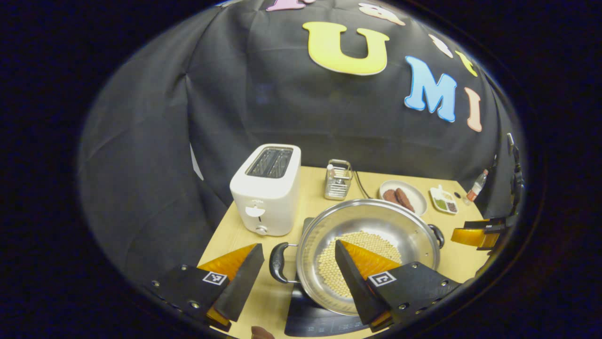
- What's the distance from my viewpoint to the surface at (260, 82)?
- About 46.5 cm
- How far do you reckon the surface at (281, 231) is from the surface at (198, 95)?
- About 67.9 cm
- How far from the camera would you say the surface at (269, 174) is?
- About 30.9 cm
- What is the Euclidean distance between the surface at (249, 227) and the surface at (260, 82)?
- About 56.0 cm
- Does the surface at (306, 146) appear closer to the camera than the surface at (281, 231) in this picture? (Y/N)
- N
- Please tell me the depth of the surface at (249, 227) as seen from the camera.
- About 33.0 cm
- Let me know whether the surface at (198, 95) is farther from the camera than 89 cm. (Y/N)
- N
